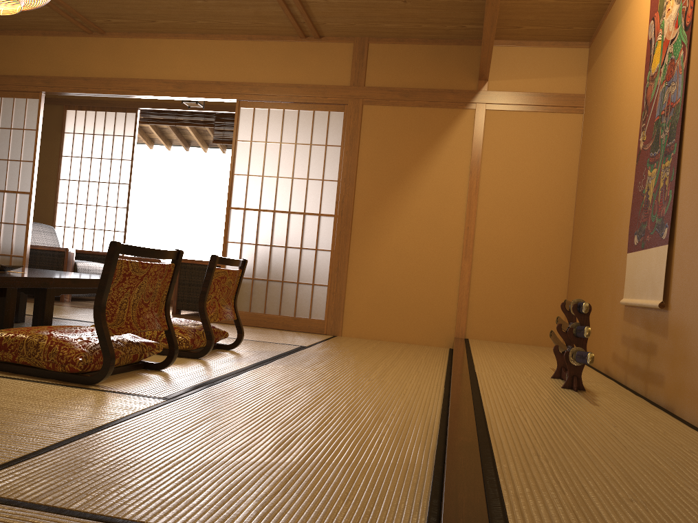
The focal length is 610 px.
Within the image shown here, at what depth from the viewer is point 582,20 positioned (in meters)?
4.46

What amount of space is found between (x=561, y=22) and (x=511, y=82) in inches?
22.3

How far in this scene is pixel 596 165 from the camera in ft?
13.5

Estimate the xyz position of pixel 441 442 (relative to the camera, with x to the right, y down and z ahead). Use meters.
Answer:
(0.29, 0.57, 1.91)

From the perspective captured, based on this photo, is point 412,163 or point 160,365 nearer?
point 160,365

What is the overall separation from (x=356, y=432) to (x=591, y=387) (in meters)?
1.38

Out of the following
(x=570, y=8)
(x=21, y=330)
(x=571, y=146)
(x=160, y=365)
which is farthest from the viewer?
(x=571, y=146)

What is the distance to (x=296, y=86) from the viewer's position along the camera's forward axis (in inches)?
204

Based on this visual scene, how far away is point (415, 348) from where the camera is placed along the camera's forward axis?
15.3 feet

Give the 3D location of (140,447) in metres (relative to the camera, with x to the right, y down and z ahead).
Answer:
(-0.54, 0.48, 1.58)

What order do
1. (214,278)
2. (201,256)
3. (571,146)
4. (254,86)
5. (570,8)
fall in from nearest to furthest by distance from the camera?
(214,278) < (570,8) < (571,146) < (254,86) < (201,256)

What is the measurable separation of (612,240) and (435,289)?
1.69 m

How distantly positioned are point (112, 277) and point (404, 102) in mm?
3352

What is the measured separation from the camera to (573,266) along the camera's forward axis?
4593mm

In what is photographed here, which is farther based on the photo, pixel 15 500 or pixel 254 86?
pixel 254 86

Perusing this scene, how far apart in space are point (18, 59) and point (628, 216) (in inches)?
214

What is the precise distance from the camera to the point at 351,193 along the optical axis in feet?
16.7

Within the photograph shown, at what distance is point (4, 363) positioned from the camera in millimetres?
2365

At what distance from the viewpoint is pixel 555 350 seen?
2961mm

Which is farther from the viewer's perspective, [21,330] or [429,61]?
[429,61]

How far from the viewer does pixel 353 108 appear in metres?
5.10

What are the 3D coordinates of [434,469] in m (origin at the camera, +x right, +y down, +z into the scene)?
(0.23, 0.55, 1.61)

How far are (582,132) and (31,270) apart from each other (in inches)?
159
